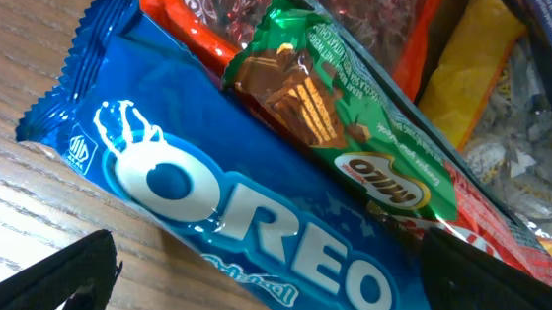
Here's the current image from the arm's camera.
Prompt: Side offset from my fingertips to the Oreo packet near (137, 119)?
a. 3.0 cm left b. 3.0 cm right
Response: a. 3.0 cm left

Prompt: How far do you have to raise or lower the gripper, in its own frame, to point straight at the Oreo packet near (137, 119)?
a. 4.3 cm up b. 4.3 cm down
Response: a. 4.3 cm up

